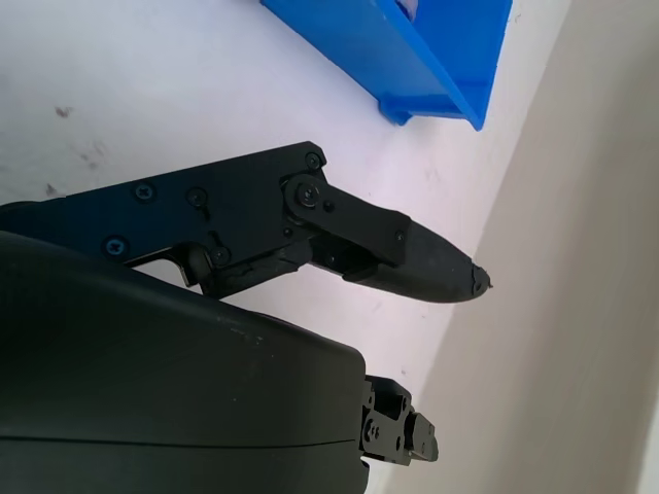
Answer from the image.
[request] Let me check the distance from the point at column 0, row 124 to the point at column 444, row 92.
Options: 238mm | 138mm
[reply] 238mm
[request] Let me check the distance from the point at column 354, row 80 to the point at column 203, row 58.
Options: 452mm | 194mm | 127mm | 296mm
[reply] 127mm
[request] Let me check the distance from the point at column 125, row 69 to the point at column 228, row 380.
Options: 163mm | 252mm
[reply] 163mm
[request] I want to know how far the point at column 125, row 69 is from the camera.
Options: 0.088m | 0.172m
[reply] 0.172m
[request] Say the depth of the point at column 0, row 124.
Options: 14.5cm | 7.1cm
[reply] 14.5cm
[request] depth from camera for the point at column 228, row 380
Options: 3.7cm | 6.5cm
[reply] 6.5cm
